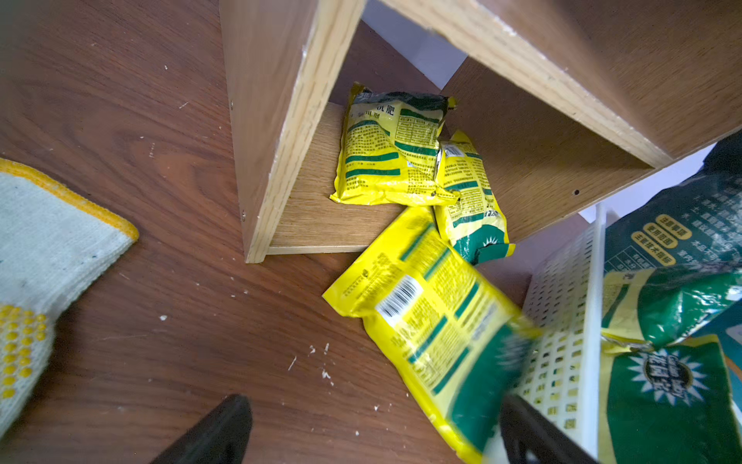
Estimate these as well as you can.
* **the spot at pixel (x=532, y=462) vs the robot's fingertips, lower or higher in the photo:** lower
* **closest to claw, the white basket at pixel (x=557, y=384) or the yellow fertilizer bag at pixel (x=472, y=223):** the white basket
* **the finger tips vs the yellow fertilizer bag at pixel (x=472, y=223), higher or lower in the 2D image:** lower
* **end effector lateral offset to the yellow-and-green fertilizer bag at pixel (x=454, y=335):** right: 0.068m
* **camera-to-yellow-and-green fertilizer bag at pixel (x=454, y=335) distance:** 0.212m
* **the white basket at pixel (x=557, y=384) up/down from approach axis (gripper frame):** down: 0.070m
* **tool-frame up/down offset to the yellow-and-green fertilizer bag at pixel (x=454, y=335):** down: 0.070m
